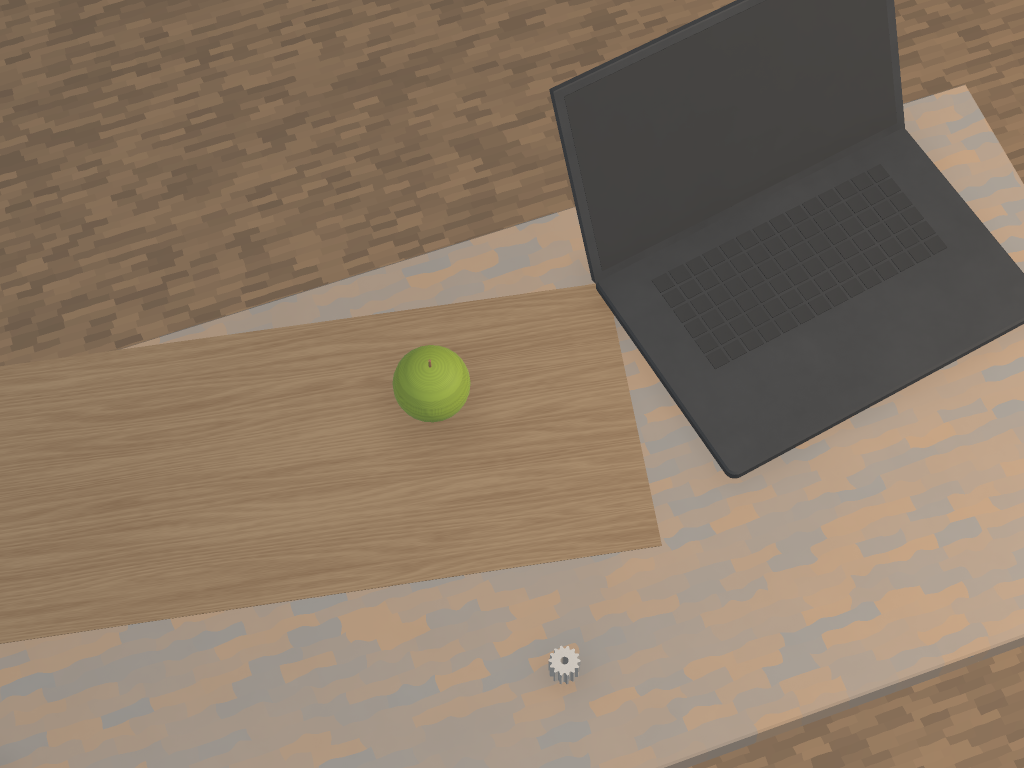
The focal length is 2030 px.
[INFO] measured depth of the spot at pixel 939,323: 1.90 meters
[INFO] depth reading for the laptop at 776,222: 1.95 meters
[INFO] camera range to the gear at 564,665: 1.73 meters
